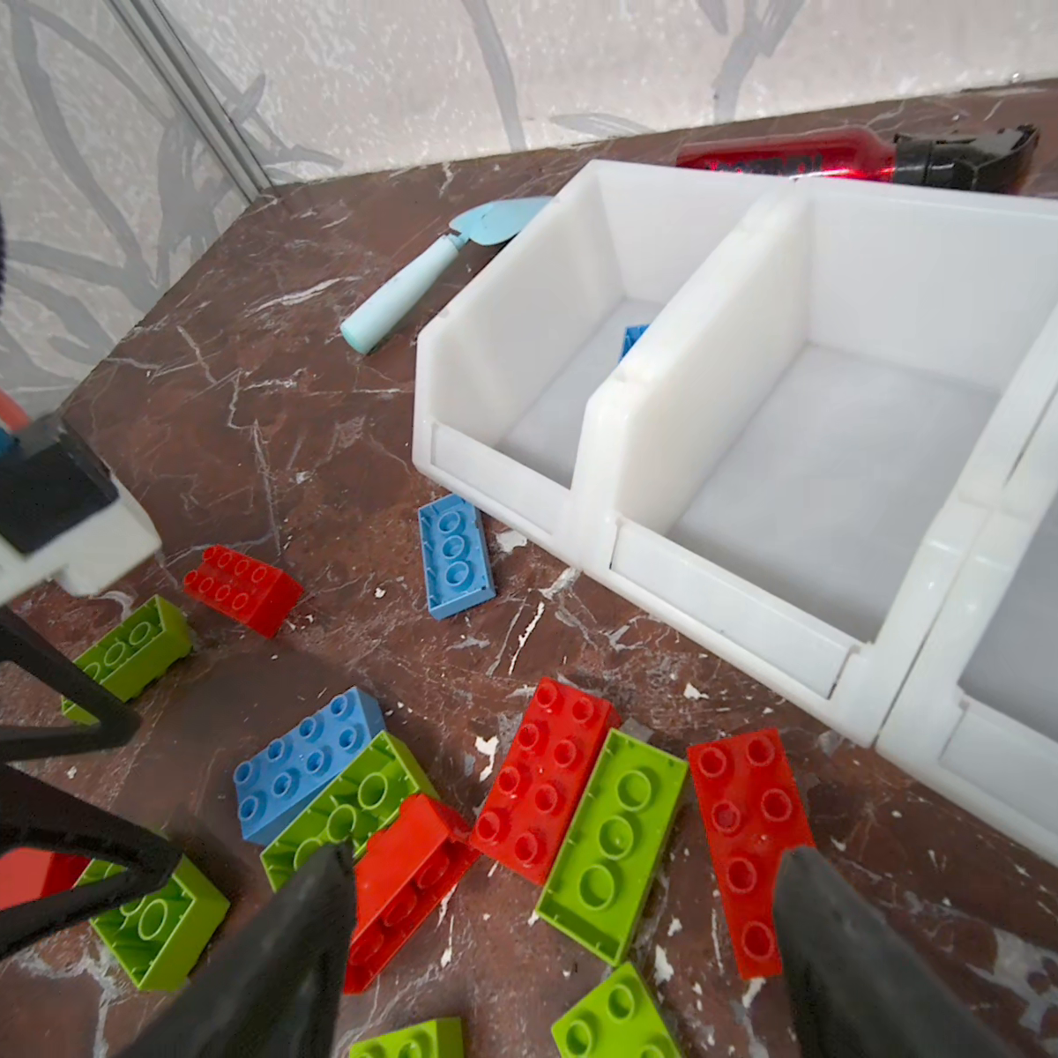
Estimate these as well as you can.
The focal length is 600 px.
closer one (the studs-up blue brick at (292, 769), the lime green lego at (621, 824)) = lime green lego
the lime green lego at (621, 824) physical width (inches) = 1.3
